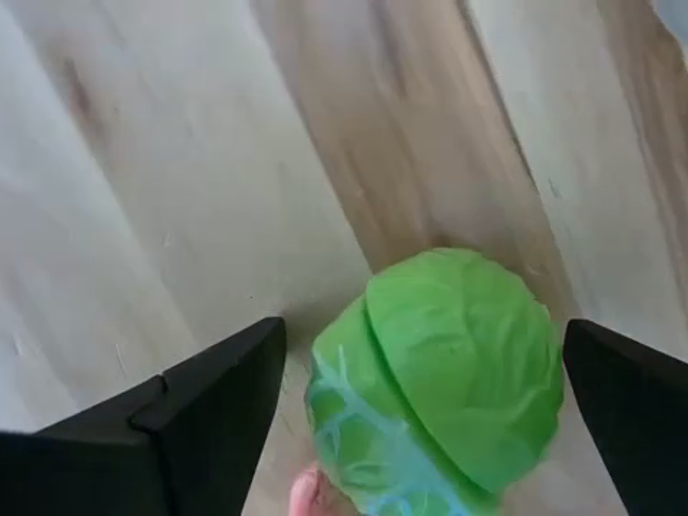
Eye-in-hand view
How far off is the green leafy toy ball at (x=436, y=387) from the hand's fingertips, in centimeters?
Approximately 2.6 centimeters.
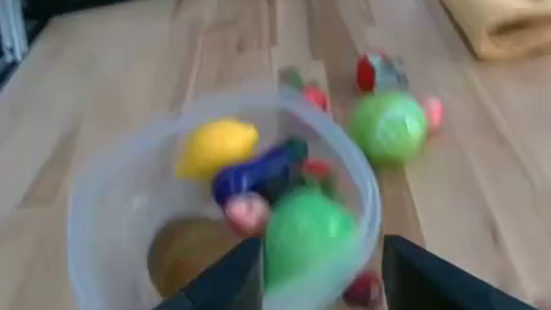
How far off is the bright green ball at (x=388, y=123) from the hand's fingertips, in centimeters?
Approximately 17.6 centimeters.
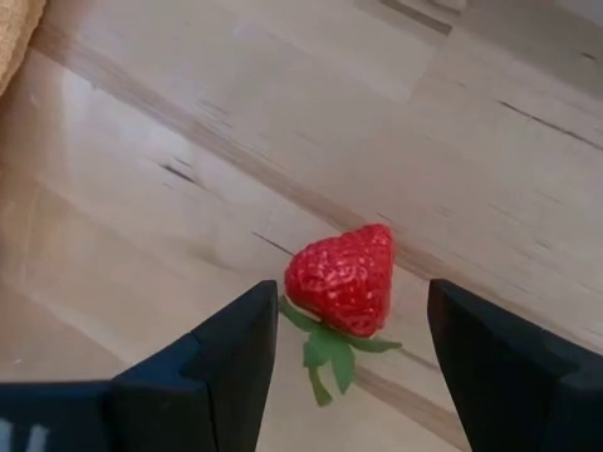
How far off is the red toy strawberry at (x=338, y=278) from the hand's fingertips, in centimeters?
Approximately 0.8 centimeters.
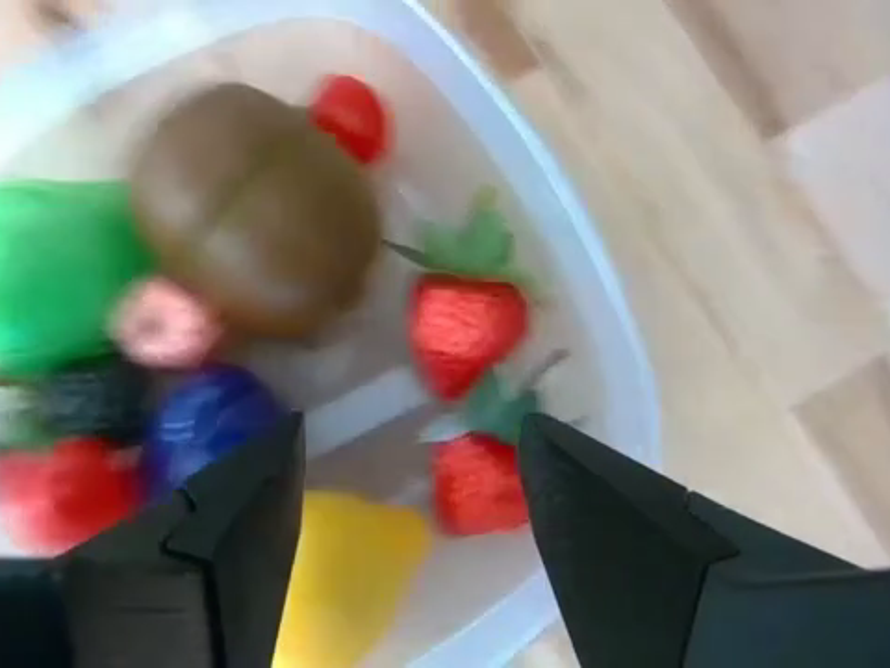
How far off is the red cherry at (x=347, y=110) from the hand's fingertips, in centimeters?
Approximately 9.1 centimeters.
